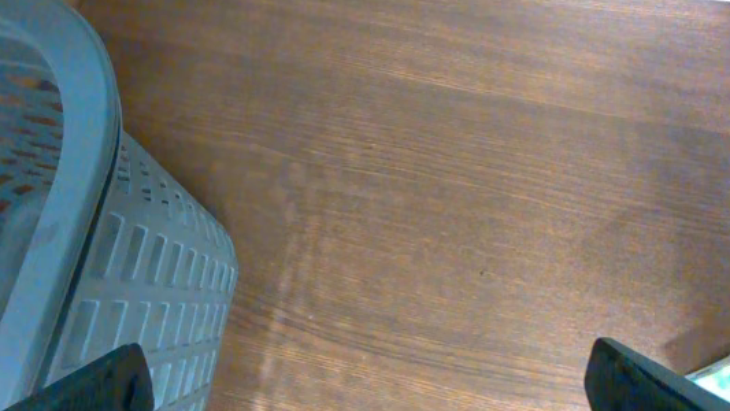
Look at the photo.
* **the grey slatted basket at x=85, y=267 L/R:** Left
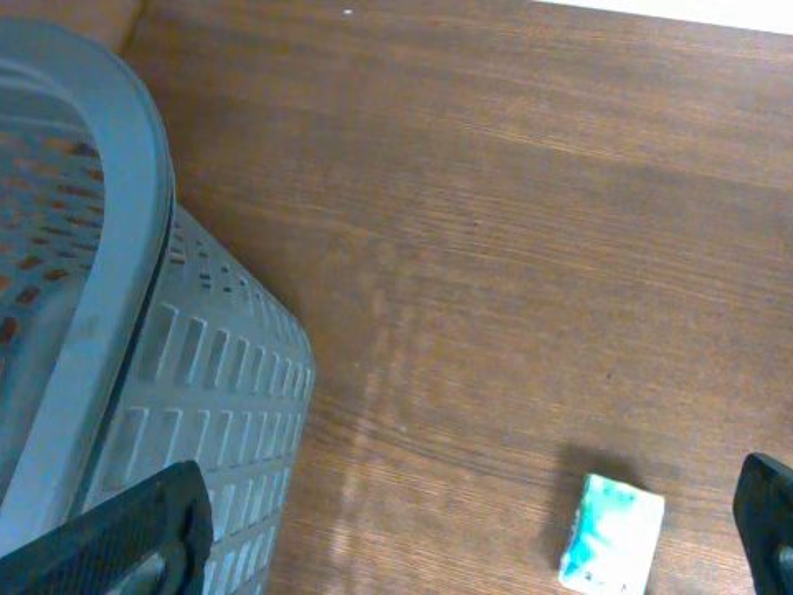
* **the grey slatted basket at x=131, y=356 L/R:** Left
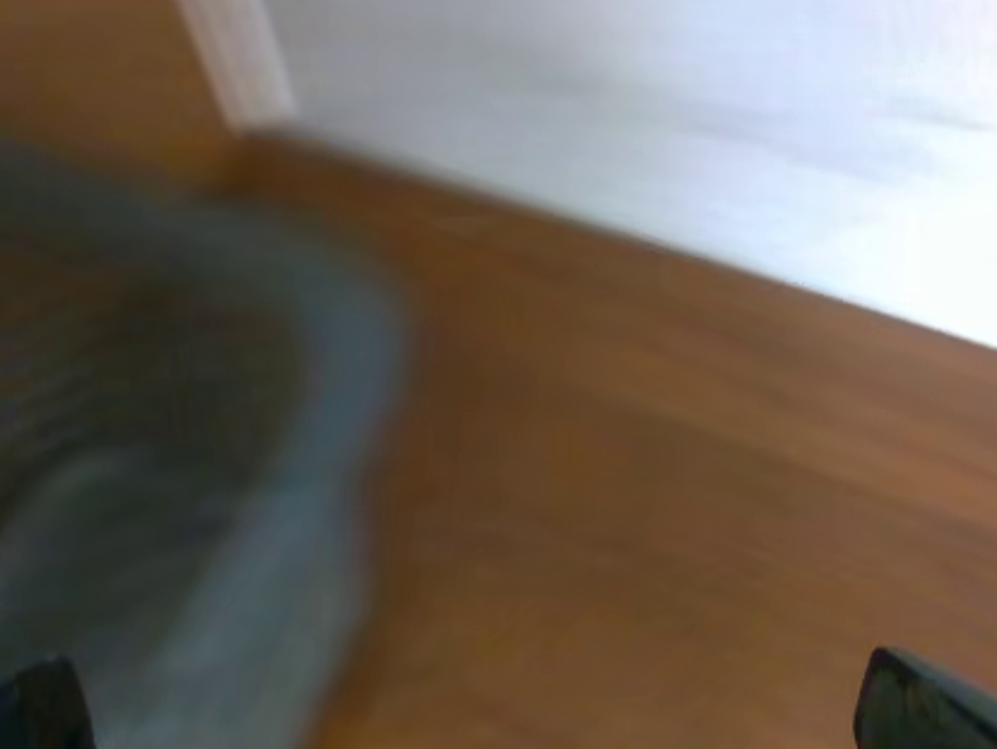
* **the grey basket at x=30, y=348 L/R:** Left
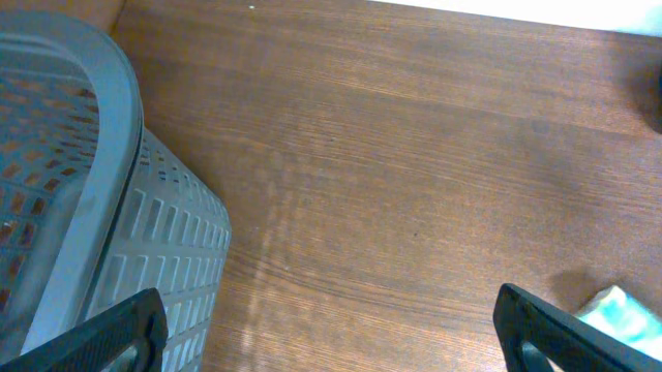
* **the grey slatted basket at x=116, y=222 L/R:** Left
